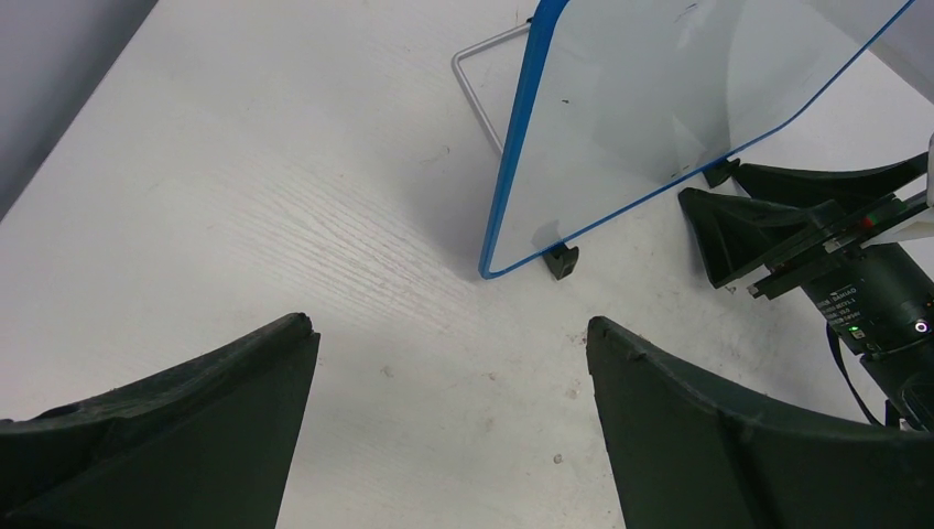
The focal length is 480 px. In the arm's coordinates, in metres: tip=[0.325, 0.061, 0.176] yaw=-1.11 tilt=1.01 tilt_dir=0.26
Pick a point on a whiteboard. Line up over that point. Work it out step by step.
Whiteboard: pixel (666, 82)
Spot straight below the gripper: (383, 319)
Offset right in the image ≈ 0.107 m
Offset up in the image ≈ 0.107 m
Image right, in the arm's axes = (cos(yaw), sin(yaw)) = (cos(-1.11), sin(-1.11)) = (0.445, -0.896)
Image up, in the arm's axes = (-sin(yaw), cos(yaw)) = (0.896, 0.445)
Move = offset right · image right + offset up · image up = 0.107 · (0.445, -0.896) + 0.107 · (0.896, 0.445) = (0.143, -0.048) m
Target = tip + move = (0.325, 0.061) + (0.143, -0.048) = (0.468, 0.013) m
Length of the move = √(0.143² + (-0.048)²) = 0.151 m
Lined up before the move (within 0.02 m)? 0.151 ≥ 0.02, so no
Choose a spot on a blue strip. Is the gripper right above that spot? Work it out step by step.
Blue strip: pixel (540, 32)
Spot straight below the gripper: (383, 319)
Offset right in the image ≈ 0.022 m
Offset up in the image ≈ 0.087 m
Image right, in the arm's axes = (cos(yaw), sin(yaw)) = (cos(-1.11), sin(-1.11)) = (0.445, -0.896)
Image up, in the arm's axes = (-sin(yaw), cos(yaw)) = (0.896, 0.445)
Move = offset right · image right + offset up · image up = 0.022 · (0.445, -0.896) + 0.087 · (0.896, 0.445) = (0.088, 0.019) m
Target = tip + move = (0.325, 0.061) + (0.088, 0.019) = (0.413, 0.080) m
Length of the move = √(0.088² + 0.019²) = 0.090 m
Lined up (within 0.02 m)? 0.090 ≥ 0.02, so no
